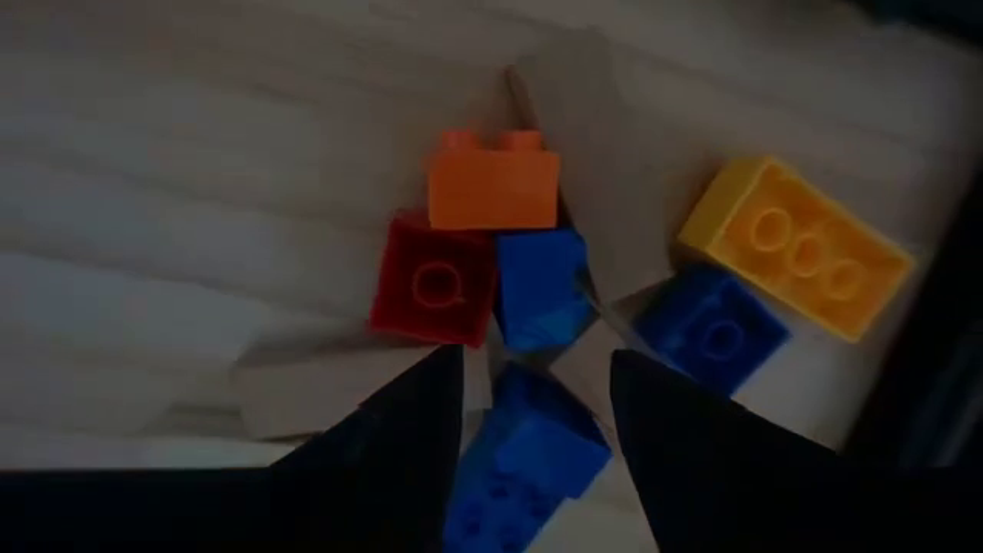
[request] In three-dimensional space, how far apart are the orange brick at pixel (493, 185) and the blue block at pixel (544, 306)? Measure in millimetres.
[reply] 36 millimetres.
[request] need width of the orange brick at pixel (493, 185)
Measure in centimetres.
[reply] 1.9 centimetres.
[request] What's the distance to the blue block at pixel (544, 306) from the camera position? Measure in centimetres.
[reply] 13.6 centimetres.
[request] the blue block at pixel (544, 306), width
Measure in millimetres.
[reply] 22 millimetres.
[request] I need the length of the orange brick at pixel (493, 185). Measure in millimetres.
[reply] 32 millimetres.
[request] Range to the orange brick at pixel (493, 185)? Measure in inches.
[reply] 4.9 inches.
